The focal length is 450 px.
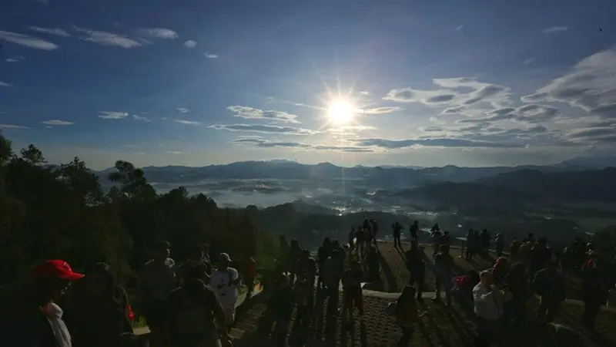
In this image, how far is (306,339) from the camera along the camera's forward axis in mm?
8664

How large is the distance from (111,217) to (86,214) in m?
1.95

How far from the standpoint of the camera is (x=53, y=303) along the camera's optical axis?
3.83 metres

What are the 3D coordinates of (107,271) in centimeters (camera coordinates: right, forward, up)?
(-191, 426, -93)

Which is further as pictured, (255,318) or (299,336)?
(255,318)

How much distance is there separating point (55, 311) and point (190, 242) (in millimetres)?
31564

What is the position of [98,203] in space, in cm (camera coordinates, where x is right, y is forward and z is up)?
(-1616, 3447, -234)

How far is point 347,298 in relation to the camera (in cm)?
1030

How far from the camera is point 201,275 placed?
5.27 m

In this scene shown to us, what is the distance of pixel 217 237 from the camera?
114 ft

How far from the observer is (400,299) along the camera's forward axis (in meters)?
6.58

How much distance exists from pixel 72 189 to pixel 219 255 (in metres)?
24.8

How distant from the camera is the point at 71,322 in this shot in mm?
3969

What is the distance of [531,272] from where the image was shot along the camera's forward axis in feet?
39.0

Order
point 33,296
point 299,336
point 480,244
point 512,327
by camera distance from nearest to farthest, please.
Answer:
point 33,296, point 512,327, point 299,336, point 480,244

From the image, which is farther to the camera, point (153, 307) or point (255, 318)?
point (255, 318)

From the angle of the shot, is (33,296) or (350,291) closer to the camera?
(33,296)

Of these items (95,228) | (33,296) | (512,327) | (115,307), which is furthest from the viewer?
(95,228)

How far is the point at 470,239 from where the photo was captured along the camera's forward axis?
20031mm

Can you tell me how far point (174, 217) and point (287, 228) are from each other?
41.5 metres

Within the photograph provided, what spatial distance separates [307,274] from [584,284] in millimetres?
6171

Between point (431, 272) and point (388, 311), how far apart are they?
39.2 ft

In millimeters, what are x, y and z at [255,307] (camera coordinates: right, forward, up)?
(-1346, 11422, -3409)
